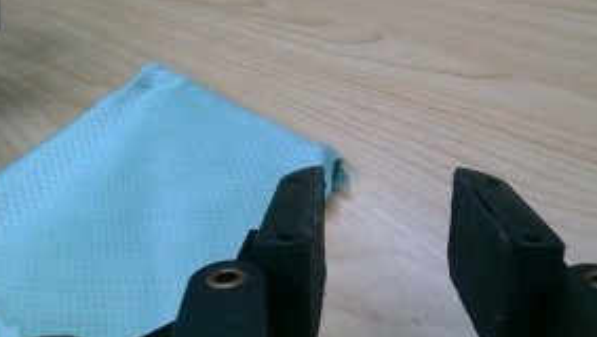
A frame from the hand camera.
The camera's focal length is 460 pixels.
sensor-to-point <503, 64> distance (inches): 7.6
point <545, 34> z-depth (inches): 7.9
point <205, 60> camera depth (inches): 9.8
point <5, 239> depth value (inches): 7.8
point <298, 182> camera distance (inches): 3.7
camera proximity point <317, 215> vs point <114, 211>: point <317, 215>
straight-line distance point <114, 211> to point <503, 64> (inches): 6.9
